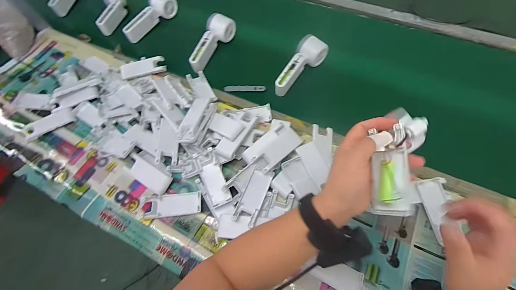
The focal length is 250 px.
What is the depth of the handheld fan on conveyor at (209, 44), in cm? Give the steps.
Edge pixels: (225, 15), (197, 73)
Physical size ≈ 15.9 cm
Size in pixels = √((225 − 197)² + (73 − 15)²) = 64 px
Depth = focal length × physical size ÷ size in pixels = 250 × 15.9 ÷ 64 = 62.1 cm
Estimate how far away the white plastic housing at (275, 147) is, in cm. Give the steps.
Edge pixels: (247, 164), (289, 122)
Physical size ≈ 11.2 cm
Size in pixels = √((289 − 247)² + (164 − 122)²) = 59 px
Depth = focal length × physical size ÷ size in pixels = 250 × 11.2 ÷ 59 = 47.5 cm
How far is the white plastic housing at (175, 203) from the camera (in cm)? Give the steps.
Edge pixels: (144, 213), (201, 207)
Physical size ≈ 10.2 cm
Size in pixels = √((201 − 144)² + (213 − 207)²) = 57 px
Depth = focal length × physical size ÷ size in pixels = 250 × 10.2 ÷ 57 = 44.7 cm
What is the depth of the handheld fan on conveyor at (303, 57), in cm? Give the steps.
Edge pixels: (317, 37), (278, 96)
Physical size ≈ 16.4 cm
Size in pixels = √((317 − 278)² + (96 − 37)²) = 71 px
Depth = focal length × physical size ÷ size in pixels = 250 × 16.4 ÷ 71 = 57.7 cm
